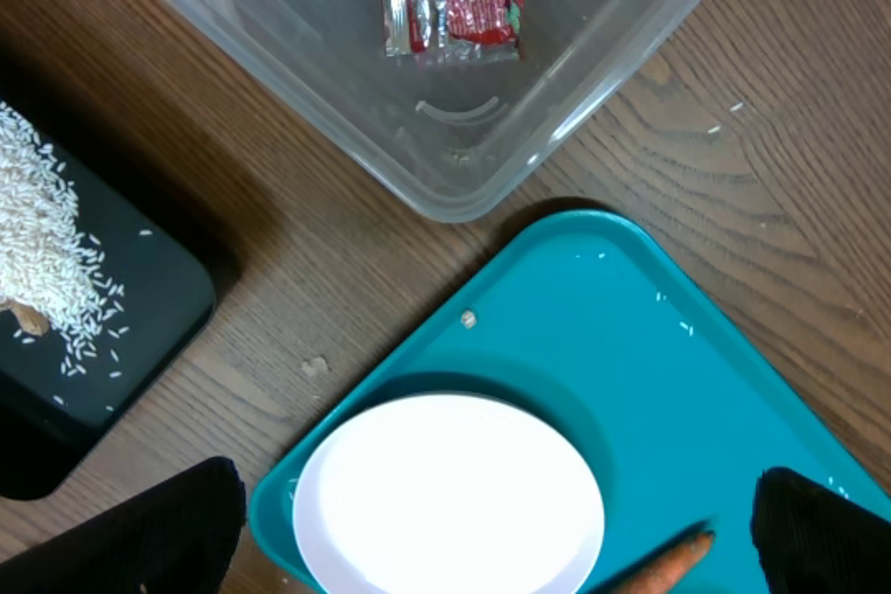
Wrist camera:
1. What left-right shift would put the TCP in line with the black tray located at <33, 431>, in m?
0.27 left
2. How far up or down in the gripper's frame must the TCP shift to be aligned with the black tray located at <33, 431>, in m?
0.13 down
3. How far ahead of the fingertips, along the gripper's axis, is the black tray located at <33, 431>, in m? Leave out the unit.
0.17
